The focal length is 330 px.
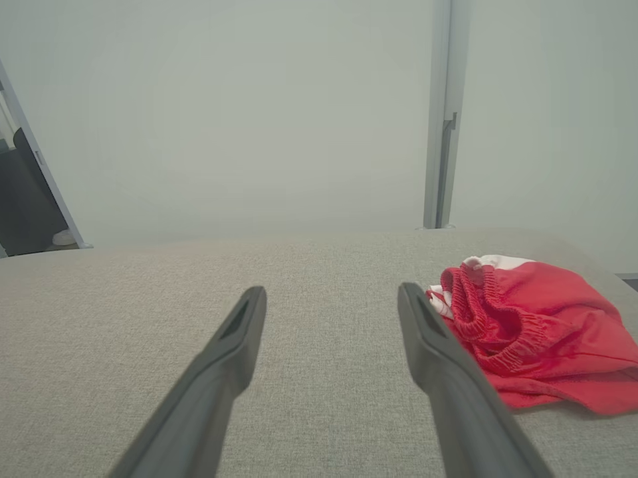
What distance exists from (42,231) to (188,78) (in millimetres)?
1430

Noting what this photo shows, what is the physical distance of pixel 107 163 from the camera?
0.85 meters

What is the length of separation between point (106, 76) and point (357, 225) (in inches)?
26.32

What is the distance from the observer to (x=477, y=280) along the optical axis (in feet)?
0.93

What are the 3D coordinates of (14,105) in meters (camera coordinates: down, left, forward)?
(-0.320, 0.728, 0.804)

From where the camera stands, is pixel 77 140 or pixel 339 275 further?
pixel 77 140

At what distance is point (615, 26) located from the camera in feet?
2.02

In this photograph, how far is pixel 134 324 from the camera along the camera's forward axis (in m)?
0.35

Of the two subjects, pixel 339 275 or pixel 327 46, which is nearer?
pixel 339 275

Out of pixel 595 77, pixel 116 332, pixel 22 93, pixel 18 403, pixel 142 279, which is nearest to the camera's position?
pixel 18 403

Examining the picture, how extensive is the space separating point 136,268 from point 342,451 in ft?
1.29

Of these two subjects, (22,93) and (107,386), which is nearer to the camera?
(107,386)

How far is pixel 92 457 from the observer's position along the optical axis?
0.736ft

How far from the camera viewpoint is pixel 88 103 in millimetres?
792

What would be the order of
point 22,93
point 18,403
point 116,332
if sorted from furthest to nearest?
point 22,93, point 116,332, point 18,403

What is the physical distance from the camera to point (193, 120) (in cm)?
78.6

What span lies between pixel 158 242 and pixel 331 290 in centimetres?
73.8

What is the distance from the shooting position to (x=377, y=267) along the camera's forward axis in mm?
412

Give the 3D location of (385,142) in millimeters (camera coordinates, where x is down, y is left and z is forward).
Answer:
(-218, -150, 761)

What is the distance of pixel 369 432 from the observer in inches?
8.65

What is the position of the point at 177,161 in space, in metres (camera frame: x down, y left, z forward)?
(-0.188, 0.347, 0.833)

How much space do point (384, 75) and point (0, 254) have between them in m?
1.71

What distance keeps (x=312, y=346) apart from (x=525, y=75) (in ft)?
2.34
